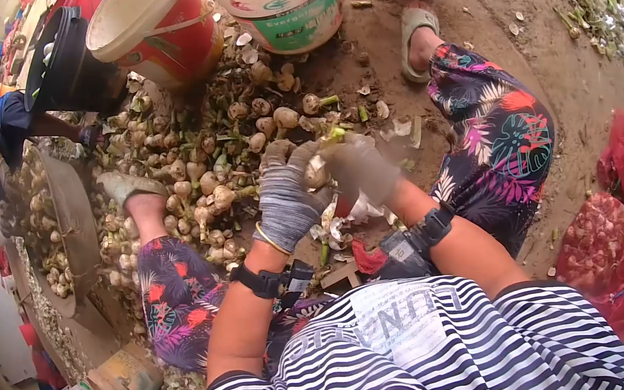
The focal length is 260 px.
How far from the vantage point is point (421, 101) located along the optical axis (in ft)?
1.974

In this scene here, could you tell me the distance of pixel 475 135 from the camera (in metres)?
0.296

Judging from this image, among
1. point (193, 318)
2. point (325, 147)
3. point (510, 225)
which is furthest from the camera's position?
point (193, 318)

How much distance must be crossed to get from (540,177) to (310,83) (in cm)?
57.0

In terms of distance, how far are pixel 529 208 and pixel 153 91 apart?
1.061 metres

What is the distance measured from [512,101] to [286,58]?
0.577 m

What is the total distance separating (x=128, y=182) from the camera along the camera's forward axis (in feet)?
1.987

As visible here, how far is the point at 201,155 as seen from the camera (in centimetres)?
67.8

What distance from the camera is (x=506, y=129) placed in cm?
24.2

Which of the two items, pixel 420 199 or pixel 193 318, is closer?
pixel 420 199

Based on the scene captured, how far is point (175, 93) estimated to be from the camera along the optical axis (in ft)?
2.373

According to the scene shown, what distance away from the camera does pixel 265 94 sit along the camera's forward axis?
0.659 metres

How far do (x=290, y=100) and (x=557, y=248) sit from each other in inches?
37.80

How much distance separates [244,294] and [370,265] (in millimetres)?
377

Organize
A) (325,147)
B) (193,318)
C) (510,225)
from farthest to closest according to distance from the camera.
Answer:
1. (193,318)
2. (325,147)
3. (510,225)

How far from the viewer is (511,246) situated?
0.917 feet

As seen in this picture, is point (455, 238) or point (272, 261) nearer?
point (455, 238)

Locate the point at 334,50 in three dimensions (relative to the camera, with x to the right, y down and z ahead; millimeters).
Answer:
(49, -378, 617)

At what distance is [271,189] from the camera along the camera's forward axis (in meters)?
0.331

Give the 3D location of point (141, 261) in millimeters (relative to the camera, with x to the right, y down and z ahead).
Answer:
(-400, 153, 505)

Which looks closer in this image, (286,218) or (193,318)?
(286,218)

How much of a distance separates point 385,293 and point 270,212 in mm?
176

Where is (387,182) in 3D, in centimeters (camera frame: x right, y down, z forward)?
(9.3, -1.5, 31.7)
